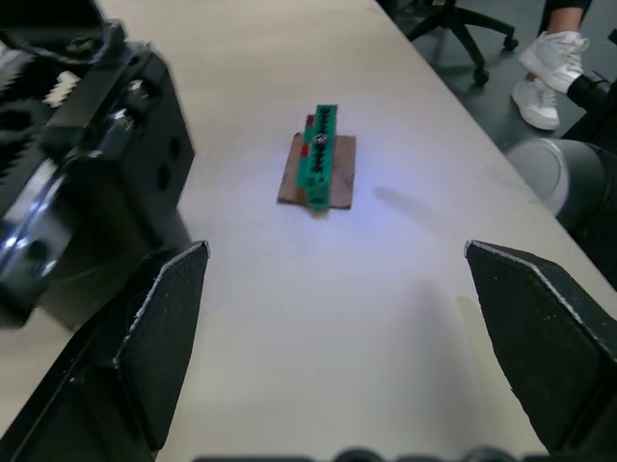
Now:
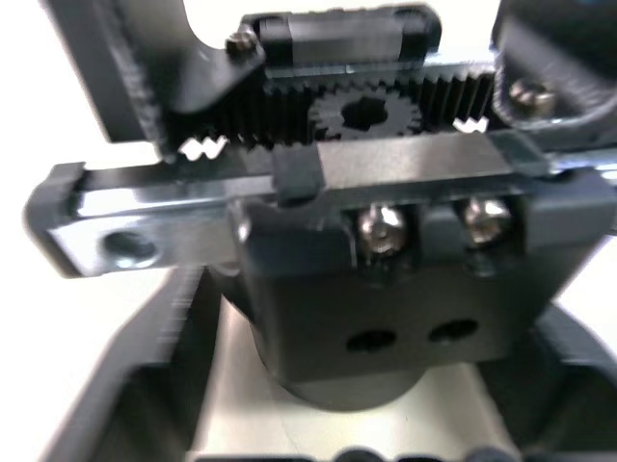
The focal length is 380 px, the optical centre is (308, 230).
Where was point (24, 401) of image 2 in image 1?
out of view
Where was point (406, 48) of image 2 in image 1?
out of view
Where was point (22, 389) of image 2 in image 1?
out of view
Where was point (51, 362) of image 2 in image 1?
out of view
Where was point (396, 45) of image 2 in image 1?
out of view
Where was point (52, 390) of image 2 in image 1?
out of view
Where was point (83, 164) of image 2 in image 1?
out of view
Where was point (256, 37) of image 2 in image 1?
out of view
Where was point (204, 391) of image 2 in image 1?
on the gripper
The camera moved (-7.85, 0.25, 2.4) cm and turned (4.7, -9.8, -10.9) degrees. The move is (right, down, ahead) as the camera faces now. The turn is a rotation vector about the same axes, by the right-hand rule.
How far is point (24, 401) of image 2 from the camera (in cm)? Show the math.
In image 1: out of view, so can't triangulate
Estimated depth ~ 8.8 cm
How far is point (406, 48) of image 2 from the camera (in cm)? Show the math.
In image 1: out of view, so can't triangulate
Estimated depth ~ 6.4 cm
